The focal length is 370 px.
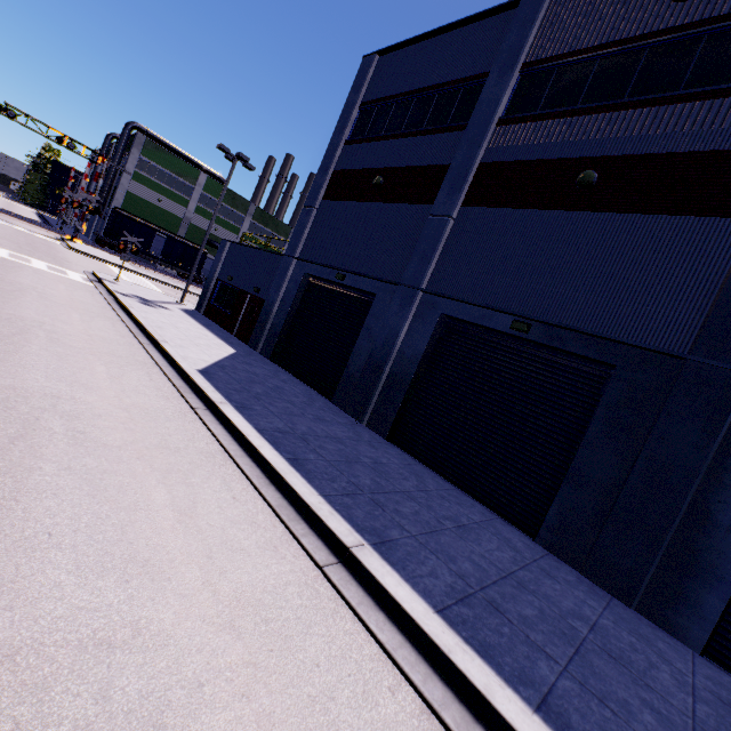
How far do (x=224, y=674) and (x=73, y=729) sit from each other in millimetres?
1015

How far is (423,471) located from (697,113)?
10555mm

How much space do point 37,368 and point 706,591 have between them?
512 inches

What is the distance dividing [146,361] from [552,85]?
563 inches

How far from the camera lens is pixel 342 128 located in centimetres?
1723

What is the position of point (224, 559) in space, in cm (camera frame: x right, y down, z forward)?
(-165, 226, 427)

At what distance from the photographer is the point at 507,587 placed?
19.0 feet

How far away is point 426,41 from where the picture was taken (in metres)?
14.9

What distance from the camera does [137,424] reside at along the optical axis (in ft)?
21.4

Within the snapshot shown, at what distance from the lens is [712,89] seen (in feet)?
26.7

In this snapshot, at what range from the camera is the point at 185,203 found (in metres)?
51.3

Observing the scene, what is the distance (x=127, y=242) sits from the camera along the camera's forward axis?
1742 inches

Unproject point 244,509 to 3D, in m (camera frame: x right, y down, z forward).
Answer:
(-1.77, 2.12, 5.38)

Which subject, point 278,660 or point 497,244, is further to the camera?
point 497,244

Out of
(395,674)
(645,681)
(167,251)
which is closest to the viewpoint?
(395,674)

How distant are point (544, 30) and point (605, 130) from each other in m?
4.80

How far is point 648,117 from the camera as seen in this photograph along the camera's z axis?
8.87 m

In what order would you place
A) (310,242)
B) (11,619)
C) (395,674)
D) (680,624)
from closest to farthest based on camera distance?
(11,619) < (395,674) < (680,624) < (310,242)

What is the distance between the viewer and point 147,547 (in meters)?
3.97

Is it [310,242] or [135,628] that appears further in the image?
[310,242]

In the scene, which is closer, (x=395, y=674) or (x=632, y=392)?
(x=395, y=674)

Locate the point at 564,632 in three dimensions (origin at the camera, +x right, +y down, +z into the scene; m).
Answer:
(2.86, 3.83, 5.25)

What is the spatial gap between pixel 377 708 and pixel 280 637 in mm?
1072
